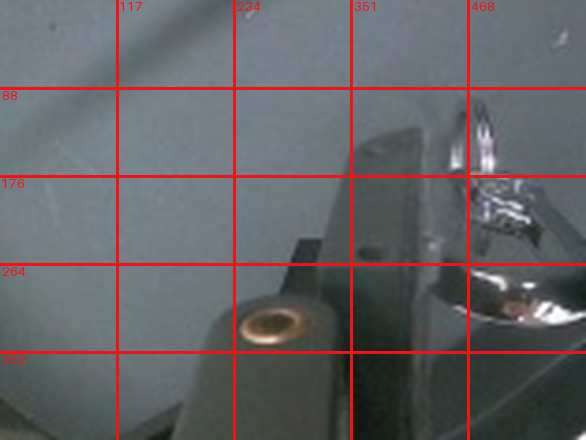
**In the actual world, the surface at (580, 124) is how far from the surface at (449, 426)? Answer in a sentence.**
The distance of the surface at (580, 124) from the surface at (449, 426) is about 2.7 in.

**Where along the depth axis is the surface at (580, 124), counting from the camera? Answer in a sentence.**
The camera depth at the surface at (580, 124) is 6.4 in.

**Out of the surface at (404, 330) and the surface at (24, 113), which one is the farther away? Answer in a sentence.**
Between the surface at (24, 113) and the surface at (404, 330), the one that lies farther from the camera is the surface at (24, 113).

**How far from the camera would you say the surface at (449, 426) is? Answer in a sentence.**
The depth of the surface at (449, 426) is 6.6 in.

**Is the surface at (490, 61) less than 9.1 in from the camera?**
Yep

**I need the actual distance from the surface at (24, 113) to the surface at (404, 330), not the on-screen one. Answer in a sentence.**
The segment joining the surface at (24, 113) and the surface at (404, 330) has a length of 4.4 in.

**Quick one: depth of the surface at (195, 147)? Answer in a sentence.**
The camera depth at the surface at (195, 147) is 6.5 in.

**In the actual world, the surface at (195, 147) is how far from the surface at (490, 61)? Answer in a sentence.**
From the surface at (195, 147) to the surface at (490, 61) it is 2.5 in.

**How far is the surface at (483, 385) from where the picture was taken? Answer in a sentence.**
Relative to the camera, the surface at (483, 385) sits at a depth of 6.5 in.

